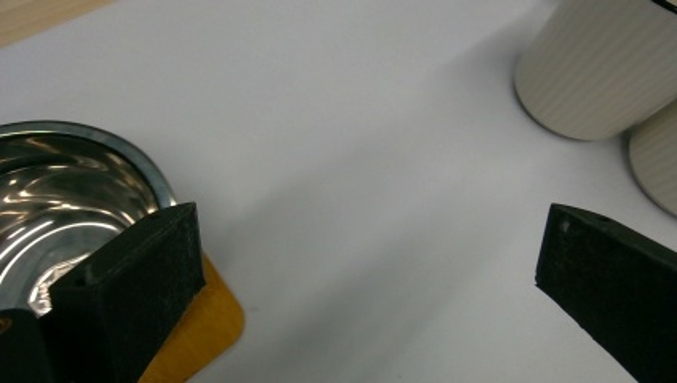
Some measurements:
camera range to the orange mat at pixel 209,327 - 0.170 m
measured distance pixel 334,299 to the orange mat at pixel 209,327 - 0.064 m
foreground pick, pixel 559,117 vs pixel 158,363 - pixel 158,363
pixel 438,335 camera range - 0.181 m
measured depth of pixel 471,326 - 0.184 m
